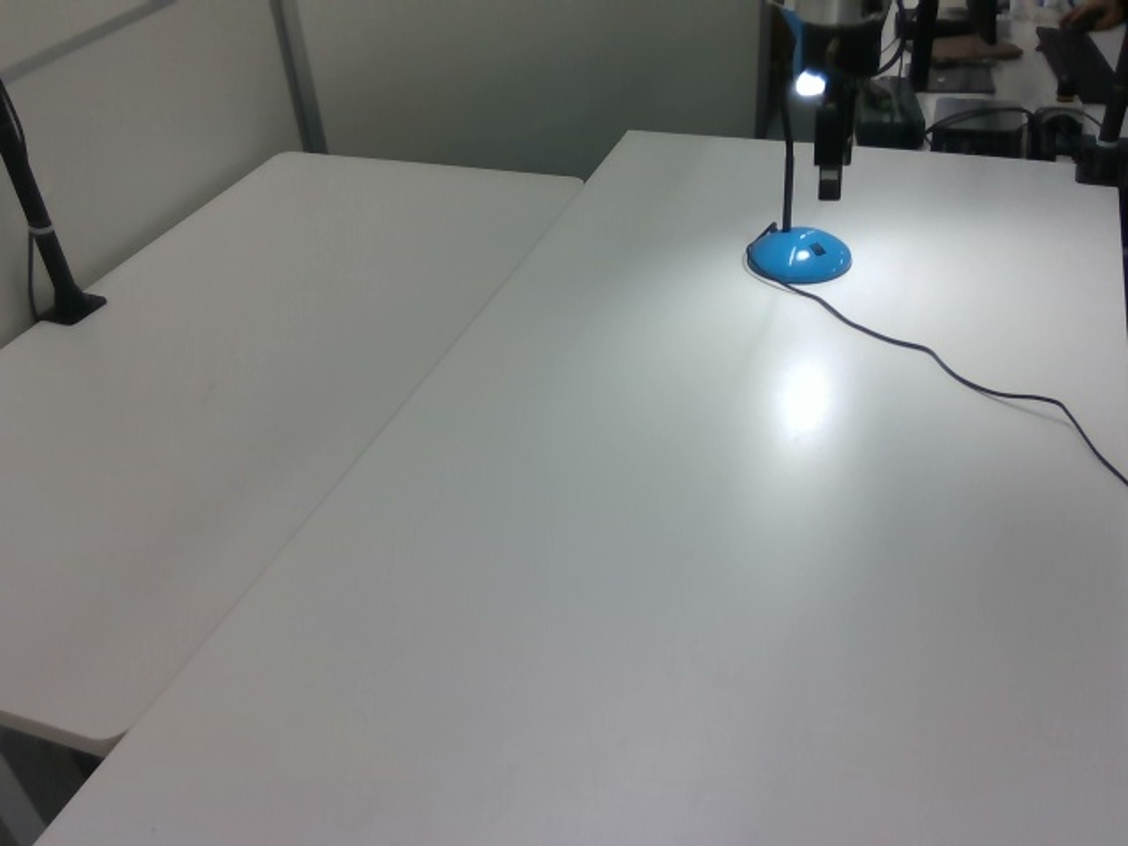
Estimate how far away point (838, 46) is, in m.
1.001
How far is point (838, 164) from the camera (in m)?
1.029
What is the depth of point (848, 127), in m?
1.044
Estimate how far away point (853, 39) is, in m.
0.993
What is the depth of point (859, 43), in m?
0.995
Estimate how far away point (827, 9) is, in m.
0.976
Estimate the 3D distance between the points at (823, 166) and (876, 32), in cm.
12.8
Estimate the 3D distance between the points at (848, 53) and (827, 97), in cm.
4.5
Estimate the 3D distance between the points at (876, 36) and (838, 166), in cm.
12.2
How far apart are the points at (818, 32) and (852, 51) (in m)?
0.038
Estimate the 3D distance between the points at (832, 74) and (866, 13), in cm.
6.2
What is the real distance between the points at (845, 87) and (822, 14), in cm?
7.4
